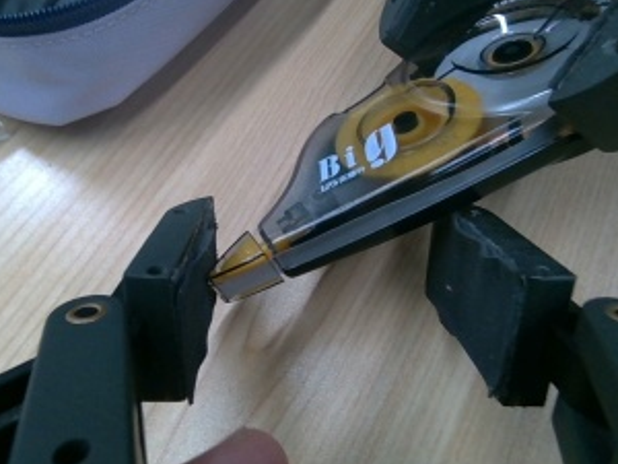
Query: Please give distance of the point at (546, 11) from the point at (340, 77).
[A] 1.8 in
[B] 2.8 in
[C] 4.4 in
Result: B
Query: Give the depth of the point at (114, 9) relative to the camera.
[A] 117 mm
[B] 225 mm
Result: A
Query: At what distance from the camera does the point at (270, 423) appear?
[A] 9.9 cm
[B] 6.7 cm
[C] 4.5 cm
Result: A
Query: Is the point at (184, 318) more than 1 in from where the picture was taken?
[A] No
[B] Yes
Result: B
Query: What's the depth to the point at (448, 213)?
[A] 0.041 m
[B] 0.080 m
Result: B
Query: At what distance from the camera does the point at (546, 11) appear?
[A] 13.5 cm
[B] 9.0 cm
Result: B
